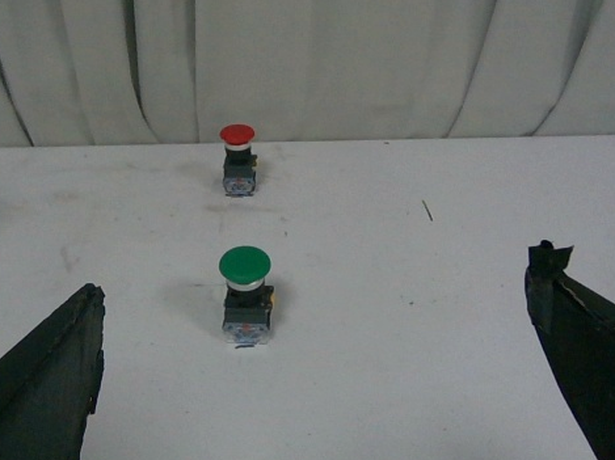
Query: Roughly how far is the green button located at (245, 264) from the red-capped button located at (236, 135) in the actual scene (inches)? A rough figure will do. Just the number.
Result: 8
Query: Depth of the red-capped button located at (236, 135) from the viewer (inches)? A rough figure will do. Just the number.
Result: 23
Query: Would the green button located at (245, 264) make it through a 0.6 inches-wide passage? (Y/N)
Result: N
